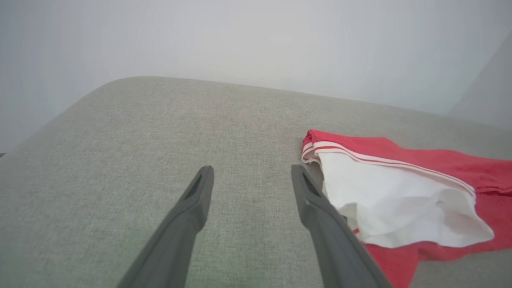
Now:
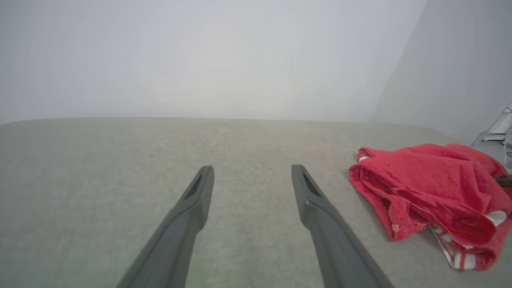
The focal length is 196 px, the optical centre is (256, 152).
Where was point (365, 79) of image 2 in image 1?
[447, 71]
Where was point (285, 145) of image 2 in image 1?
[367, 122]
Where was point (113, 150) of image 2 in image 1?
[230, 108]
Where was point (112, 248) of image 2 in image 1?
[249, 169]
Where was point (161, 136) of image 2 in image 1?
[262, 102]
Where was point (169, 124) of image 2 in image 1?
[265, 94]
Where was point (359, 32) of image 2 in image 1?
[450, 21]
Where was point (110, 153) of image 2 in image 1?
[229, 110]
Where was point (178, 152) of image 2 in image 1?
[279, 115]
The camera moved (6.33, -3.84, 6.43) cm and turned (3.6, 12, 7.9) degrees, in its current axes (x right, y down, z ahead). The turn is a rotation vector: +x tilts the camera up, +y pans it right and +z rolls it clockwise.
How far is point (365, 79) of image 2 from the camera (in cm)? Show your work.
In image 1: (447, 71)
Lens distortion: too large to triangulate
Estimated depth ≈ 62.5 cm
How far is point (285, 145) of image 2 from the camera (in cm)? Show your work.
In image 1: (367, 122)
Lens distortion: small
Corrected for the turn = (367, 122) rotated by (-3.6, -12, -7.9) degrees = (314, 126)
Parallax in x = 314 - 285 = 29 px
Pixels from centre = 314 - 256 = 58 px
Depth = (focal length · move right - pixels from centre · move ahead) / parallax = (196 · 6.33 - 58 · 6.43) / 29 = (1240.68 - 372.94) / 29 = 867.74 / 29 = 29.9 cm
